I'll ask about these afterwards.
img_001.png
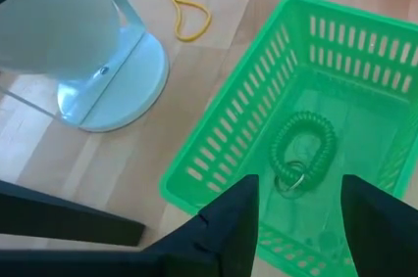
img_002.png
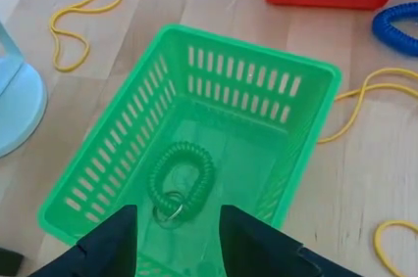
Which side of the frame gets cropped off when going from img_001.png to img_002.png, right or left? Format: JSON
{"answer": "left"}
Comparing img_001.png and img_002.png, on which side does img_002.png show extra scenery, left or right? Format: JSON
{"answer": "right"}
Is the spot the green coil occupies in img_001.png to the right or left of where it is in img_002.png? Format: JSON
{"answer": "right"}
